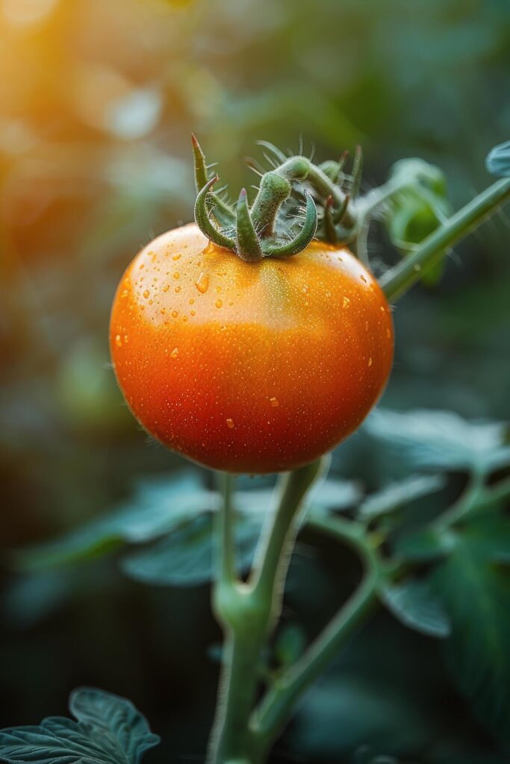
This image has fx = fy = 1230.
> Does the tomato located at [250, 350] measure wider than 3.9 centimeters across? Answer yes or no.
yes
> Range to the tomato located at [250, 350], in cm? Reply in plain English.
About 26.5 centimeters from the camera.
